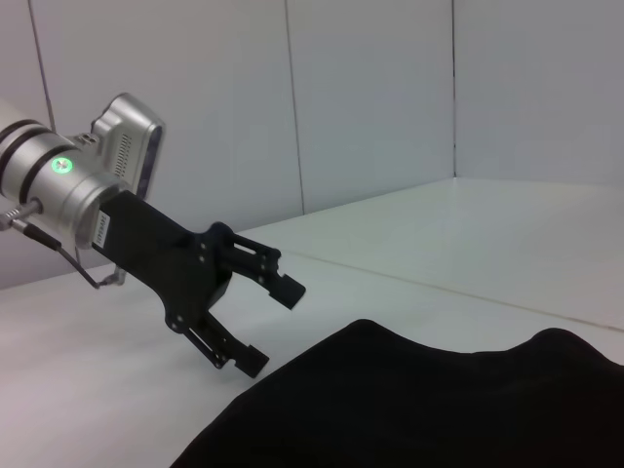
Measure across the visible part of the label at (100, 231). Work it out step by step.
True size ≈ 2.4 cm
Edges: (98, 245), (105, 213)
Size in the image = sqrt((105 - 98)^2 + (245 - 213)^2) = 33 px
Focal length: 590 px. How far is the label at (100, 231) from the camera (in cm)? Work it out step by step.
Depth = focal length * true size / size in the image = 590 * 2.4 / 33 = 42.9 cm
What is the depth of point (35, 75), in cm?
78.0
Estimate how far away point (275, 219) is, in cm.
104.1
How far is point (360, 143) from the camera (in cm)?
112.2
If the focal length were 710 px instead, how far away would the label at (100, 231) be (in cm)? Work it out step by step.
Depth = focal length * true size / size in the image = 710 * 2.4 / 33 = 51.6 cm
